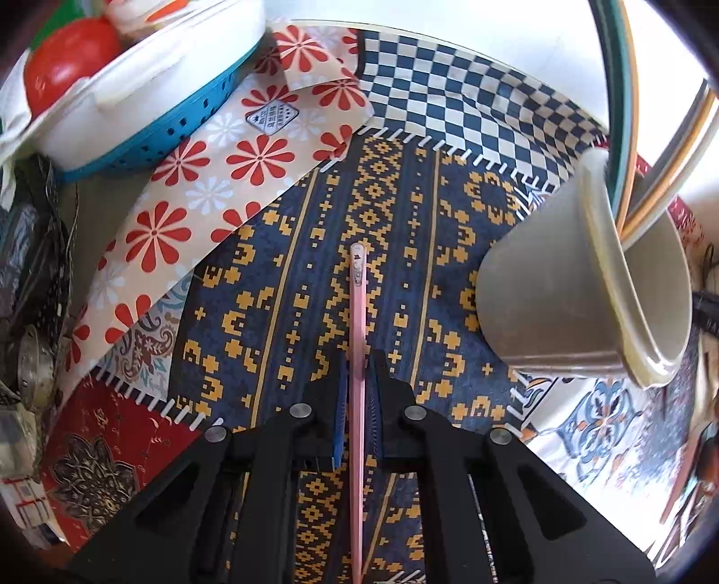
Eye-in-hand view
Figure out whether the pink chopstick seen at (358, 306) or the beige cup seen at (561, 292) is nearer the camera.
The beige cup
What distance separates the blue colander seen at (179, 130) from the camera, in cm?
12.3 centimetres
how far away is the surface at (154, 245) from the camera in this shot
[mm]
113 millimetres
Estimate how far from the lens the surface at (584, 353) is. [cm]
6.9 centimetres
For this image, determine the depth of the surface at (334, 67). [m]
0.133 metres
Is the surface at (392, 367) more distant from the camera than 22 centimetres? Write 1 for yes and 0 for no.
0
